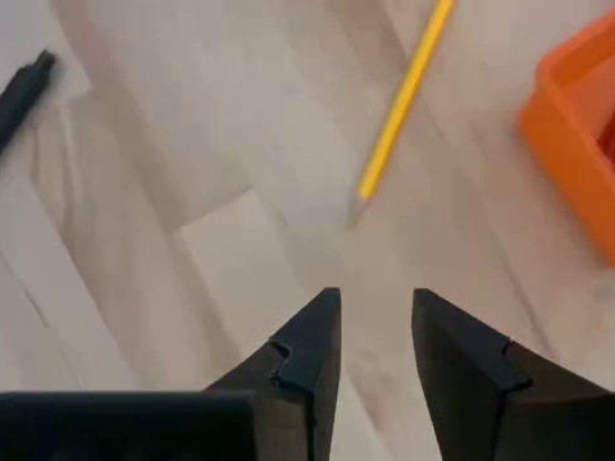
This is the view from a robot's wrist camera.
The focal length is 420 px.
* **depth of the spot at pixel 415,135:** 19.4 centimetres.
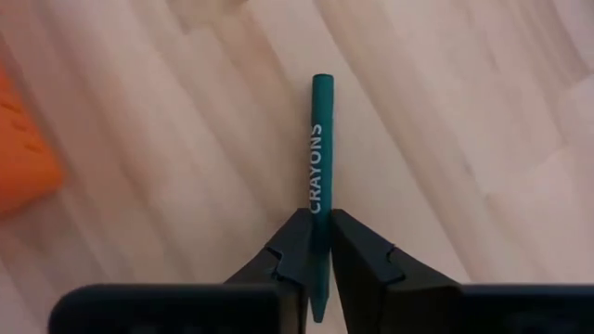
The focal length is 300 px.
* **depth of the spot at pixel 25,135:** 9.5 centimetres.
